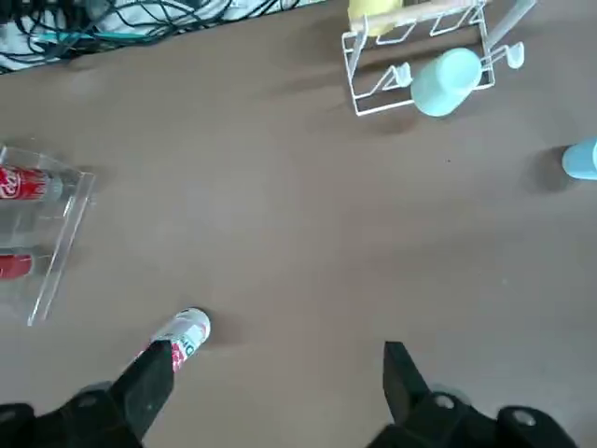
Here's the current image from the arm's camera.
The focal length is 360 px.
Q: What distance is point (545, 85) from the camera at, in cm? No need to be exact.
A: Estimated at 59cm.
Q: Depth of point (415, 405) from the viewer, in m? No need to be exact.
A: Estimated at 0.10m.
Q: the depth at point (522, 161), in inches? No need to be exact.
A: About 24in from the camera.
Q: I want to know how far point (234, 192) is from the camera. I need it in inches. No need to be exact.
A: Roughly 25in from the viewpoint.
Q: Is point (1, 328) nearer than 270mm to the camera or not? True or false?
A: False
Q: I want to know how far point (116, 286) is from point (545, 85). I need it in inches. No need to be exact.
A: ~32in
